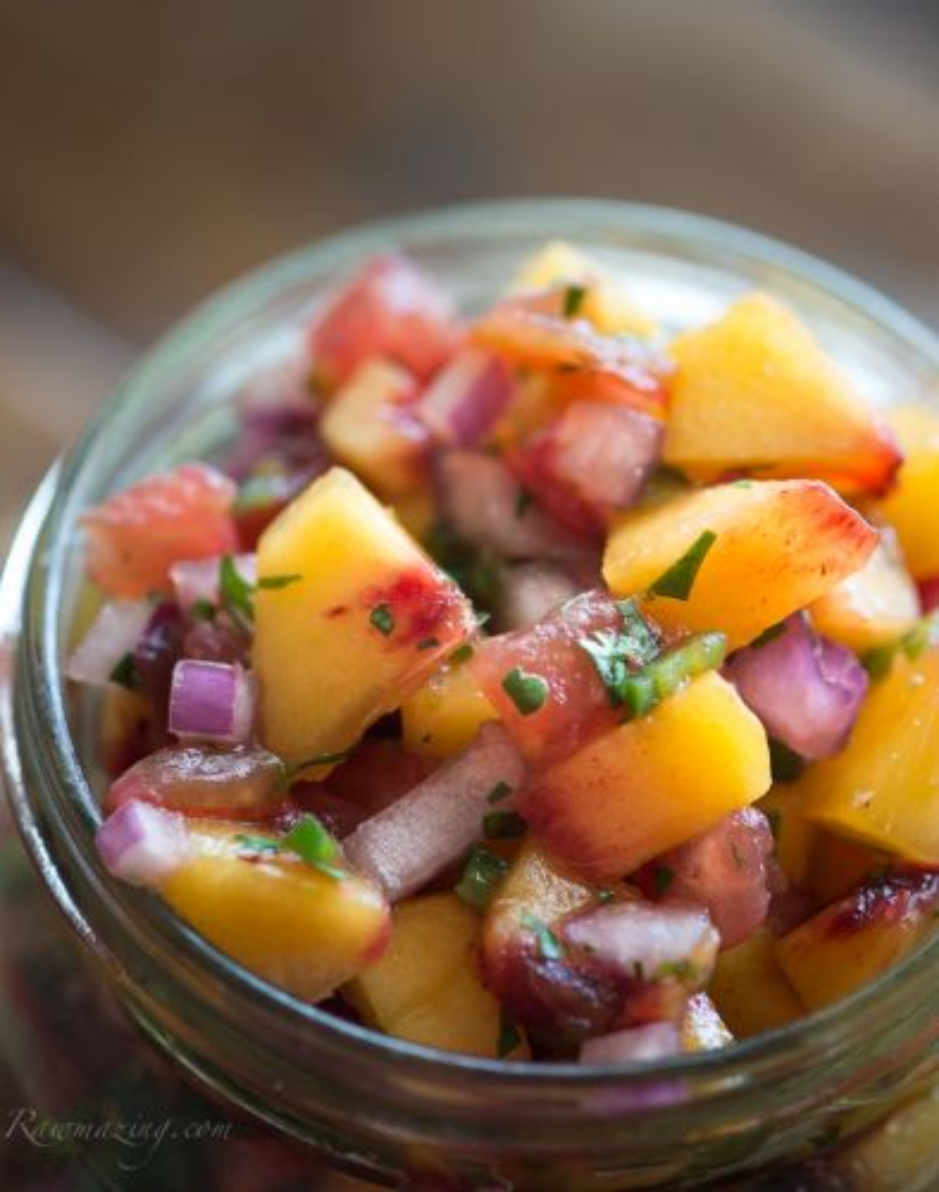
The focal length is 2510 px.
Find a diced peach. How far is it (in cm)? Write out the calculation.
Position in the image: (344, 618)
Opposite edges: (322, 752), (365, 489)
Size in pixels = √((365 - 322)² + (752 - 489)²) = 266 px
True size ≈ 2.1 cm
Depth = focal length · true size / size in pixels = 2510 · 2.1 / 266 = 19.8 cm
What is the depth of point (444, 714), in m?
0.193
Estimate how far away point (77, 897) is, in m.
0.195
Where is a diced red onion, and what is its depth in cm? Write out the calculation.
Position in the image: (434, 816)
Opposite edges: (365, 876), (513, 747)
Size in pixels = √((513 - 365)² + (876 - 747)²) = 196 px
True size ≈ 1.5 cm
Depth = focal length · true size / size in pixels = 2510 · 1.5 / 196 = 19.2 cm
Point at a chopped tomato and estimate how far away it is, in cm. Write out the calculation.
Position in the image: (575, 356)
Opposite edges: (482, 318), (666, 392)
Size in pixels = √((666 - 482)² + (392 - 318)²) = 198 px
True size ≈ 1.7 cm
Depth = focal length · true size / size in pixels = 2510 · 1.7 / 198 = 21.6 cm
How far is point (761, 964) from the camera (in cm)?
19.3
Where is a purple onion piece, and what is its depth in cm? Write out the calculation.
Position in the image: (801, 690)
Opposite edges: (759, 644), (849, 735)
Size in pixels = √((849 - 759)² + (735 - 644)²) = 128 px
True size ≈ 1.0 cm
Depth = focal length · true size / size in pixels = 2510 · 1.0 / 128 = 19.6 cm
